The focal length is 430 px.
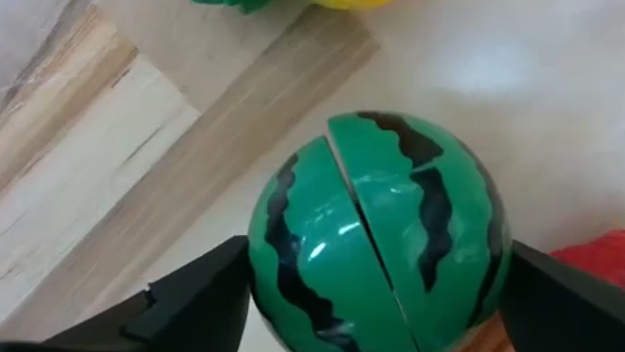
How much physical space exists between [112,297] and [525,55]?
16.0cm

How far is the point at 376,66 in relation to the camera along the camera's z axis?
12.3 centimetres

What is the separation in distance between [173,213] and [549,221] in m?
0.123

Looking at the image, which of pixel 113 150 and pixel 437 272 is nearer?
pixel 437 272

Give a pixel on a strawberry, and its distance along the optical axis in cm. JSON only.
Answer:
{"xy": [619, 263], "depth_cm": 11.0}

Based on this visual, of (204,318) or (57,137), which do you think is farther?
(57,137)

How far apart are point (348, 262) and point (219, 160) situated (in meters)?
0.072

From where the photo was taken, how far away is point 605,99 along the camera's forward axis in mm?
119

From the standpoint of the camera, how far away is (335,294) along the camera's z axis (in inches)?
3.08

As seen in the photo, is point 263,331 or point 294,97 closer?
point 294,97

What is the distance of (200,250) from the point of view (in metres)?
0.148

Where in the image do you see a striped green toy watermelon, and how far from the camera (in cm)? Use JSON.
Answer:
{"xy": [376, 250], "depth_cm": 7.7}

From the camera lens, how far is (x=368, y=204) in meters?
0.078

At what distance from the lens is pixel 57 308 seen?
162 millimetres

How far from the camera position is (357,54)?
0.123m

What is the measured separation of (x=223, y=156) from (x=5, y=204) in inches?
3.18

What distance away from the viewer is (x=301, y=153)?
0.094m

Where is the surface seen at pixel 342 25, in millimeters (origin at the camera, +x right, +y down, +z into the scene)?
(8, -43, 120)

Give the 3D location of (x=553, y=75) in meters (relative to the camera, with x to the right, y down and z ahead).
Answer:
(0.069, -0.029, 0.119)
